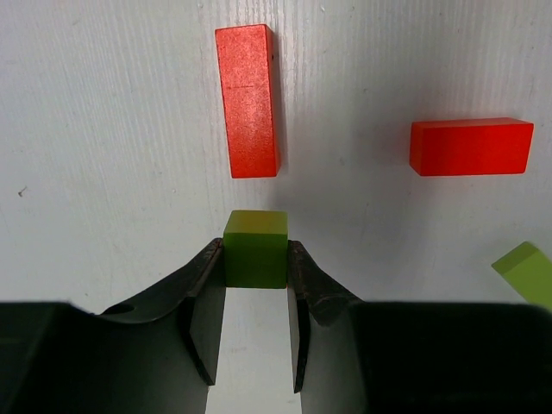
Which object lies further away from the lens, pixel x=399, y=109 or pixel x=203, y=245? Pixel x=203, y=245.
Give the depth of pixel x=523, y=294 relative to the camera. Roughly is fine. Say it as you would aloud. Twenty centimetres.
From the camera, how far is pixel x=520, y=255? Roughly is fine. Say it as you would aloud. Twenty centimetres.
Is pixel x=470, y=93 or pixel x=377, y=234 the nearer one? Pixel x=470, y=93.
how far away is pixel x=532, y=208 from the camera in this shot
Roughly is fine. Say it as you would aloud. Nineteen centimetres.
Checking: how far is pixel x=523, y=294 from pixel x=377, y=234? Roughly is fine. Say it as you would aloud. Nine centimetres.
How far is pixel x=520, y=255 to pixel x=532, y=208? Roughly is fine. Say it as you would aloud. Three centimetres.
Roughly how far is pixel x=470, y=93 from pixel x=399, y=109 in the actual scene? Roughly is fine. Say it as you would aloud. Four centimetres.
